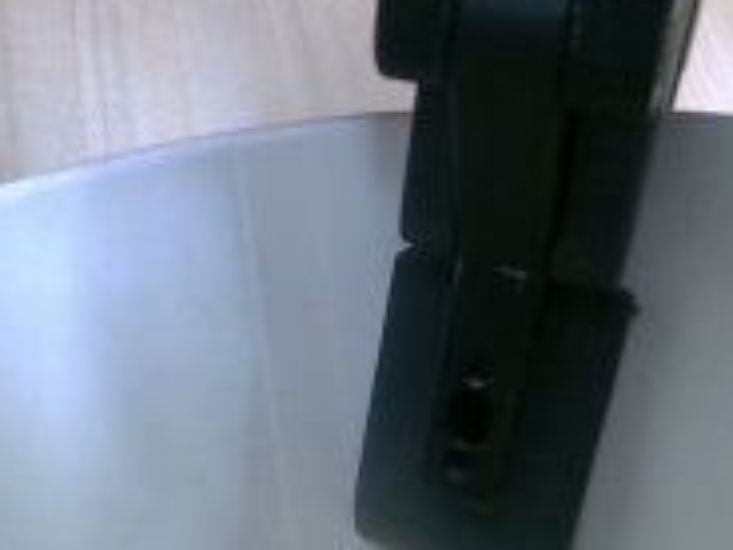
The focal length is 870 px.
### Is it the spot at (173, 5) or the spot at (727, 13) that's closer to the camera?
the spot at (173, 5)

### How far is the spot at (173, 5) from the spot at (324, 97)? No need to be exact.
approx. 5cm

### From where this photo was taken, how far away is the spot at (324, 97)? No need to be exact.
approx. 24cm

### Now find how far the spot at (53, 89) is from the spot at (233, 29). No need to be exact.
approx. 6cm

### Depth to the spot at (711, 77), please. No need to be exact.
approx. 32cm

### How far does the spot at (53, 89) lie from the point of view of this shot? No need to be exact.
approx. 20cm

